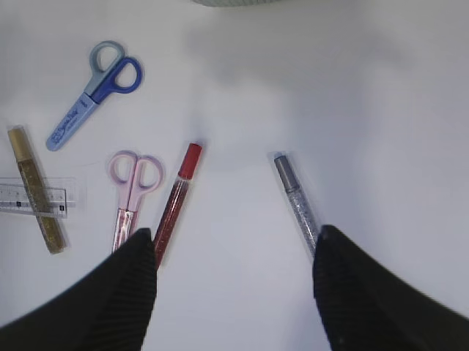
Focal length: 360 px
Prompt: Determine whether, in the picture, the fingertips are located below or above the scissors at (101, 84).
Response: below

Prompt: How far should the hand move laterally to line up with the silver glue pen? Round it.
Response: 7 centimetres to the right

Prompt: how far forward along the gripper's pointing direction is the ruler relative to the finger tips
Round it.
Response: 23 centimetres

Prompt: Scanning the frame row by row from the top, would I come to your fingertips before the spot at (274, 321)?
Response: yes

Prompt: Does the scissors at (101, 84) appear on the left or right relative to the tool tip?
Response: left

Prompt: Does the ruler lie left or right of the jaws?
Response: left

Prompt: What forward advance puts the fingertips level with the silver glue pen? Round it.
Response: 17 centimetres

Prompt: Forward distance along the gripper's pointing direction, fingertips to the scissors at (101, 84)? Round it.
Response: 24 centimetres

